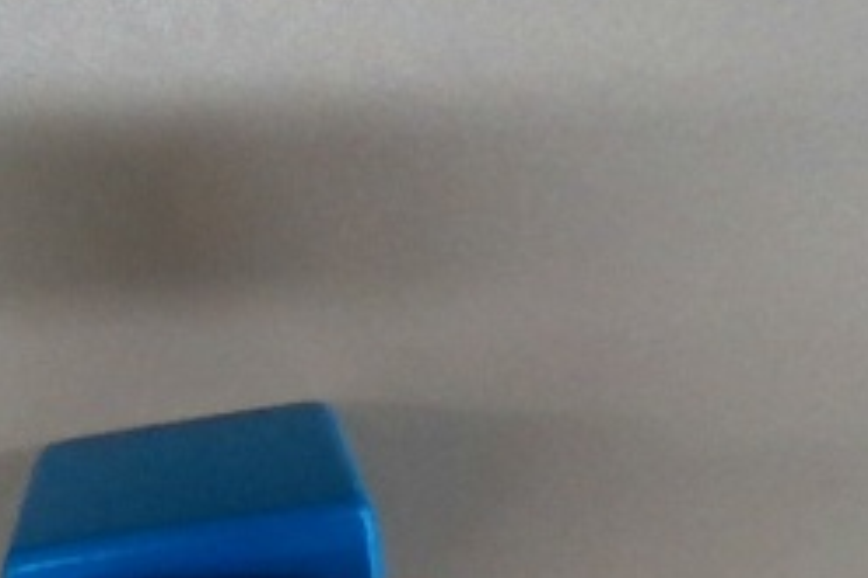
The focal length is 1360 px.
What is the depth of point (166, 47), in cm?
20.5
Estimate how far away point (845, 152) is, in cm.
22.1
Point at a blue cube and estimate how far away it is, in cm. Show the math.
Location: (232, 499)
Endpoints: (15, 533), (366, 491)
Apparent span = √((366 − 15)² + (533 − 491)²) = 354 px
Real span ≈ 4.8 cm
Depth = focal length × real span / apparent span = 1360 × 4.8 / 354 = 18.4 cm
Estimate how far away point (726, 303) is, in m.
0.226
